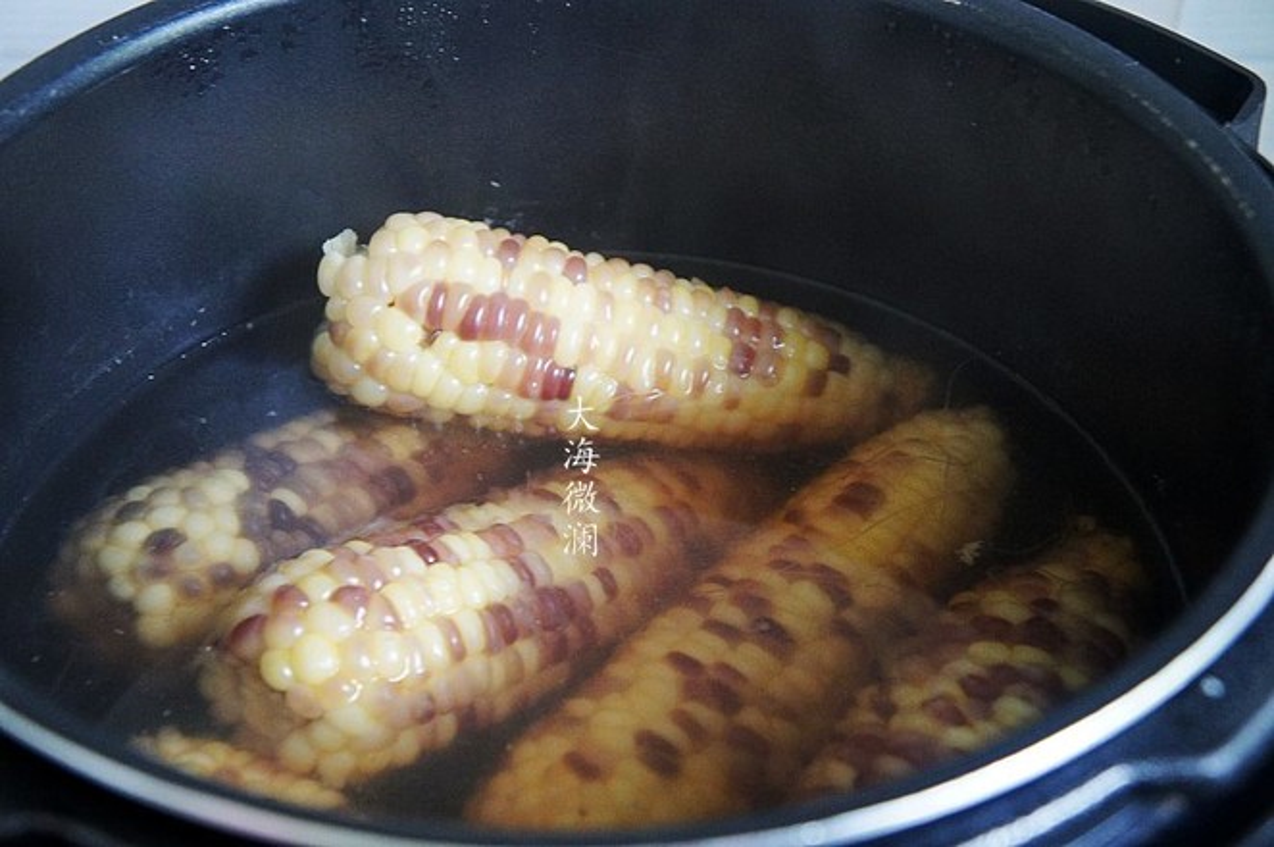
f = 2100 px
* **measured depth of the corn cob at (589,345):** 49.9 centimetres
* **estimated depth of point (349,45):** 52.9 centimetres
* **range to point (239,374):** 55.3 centimetres
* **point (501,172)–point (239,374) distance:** 8.9 centimetres
